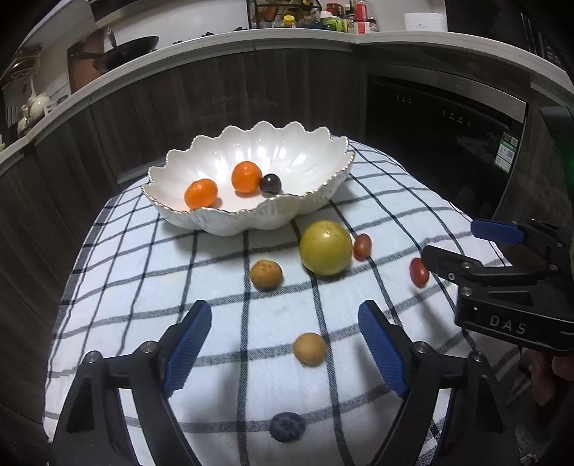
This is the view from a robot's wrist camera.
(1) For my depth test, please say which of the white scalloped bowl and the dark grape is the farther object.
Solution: I think the dark grape.
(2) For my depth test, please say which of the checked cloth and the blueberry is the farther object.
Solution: I think the checked cloth.
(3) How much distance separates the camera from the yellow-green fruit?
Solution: Approximately 17.5 cm.
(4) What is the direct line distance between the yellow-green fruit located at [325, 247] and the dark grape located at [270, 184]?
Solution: It's about 13.9 cm.
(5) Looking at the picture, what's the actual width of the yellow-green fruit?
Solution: Best guess: 4.6 cm.
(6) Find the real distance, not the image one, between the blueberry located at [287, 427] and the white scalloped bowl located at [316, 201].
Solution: It comes to 19.2 cm.
